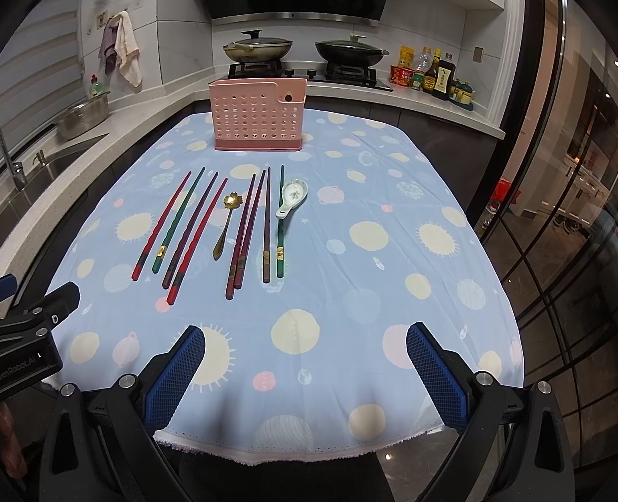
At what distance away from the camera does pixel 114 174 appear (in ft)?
1.478

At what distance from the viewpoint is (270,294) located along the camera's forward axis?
250mm

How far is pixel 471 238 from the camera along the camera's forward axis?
340mm

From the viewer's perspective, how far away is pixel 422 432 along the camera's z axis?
157 mm

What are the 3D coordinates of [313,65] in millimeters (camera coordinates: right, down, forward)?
(28, -1032, 1105)

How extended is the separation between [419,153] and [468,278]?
377 millimetres

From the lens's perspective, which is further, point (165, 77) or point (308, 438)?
point (165, 77)

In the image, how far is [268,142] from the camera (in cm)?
46.1

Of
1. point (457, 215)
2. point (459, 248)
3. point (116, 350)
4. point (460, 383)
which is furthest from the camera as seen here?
point (457, 215)

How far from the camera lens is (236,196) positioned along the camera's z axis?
13.45 inches

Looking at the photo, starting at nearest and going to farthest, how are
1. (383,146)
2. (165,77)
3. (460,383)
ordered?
(460,383), (383,146), (165,77)

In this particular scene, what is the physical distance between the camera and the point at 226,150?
469 millimetres

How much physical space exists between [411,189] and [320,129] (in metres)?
0.293

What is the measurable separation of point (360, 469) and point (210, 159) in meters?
0.520

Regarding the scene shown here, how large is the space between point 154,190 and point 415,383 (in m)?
0.467

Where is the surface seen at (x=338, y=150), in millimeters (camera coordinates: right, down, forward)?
(61, -211, 489)

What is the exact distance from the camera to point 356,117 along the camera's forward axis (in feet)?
2.010

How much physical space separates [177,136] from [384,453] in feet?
2.410

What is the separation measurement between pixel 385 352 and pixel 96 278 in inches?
14.17

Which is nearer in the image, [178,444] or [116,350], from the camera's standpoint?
[178,444]

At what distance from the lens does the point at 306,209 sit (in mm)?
345

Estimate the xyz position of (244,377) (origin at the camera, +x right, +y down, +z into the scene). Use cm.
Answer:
(-5.5, 10.8, 18.9)

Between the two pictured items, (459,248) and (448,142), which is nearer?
(459,248)
